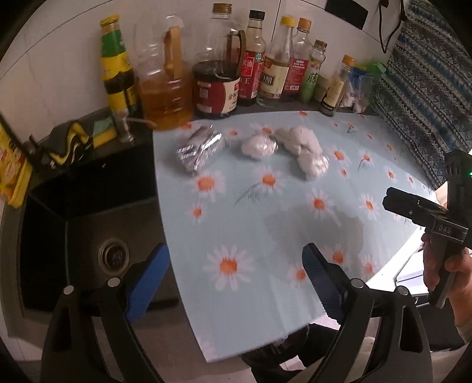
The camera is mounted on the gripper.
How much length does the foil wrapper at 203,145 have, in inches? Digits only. 3.0
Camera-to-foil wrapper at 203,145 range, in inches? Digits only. 10.9
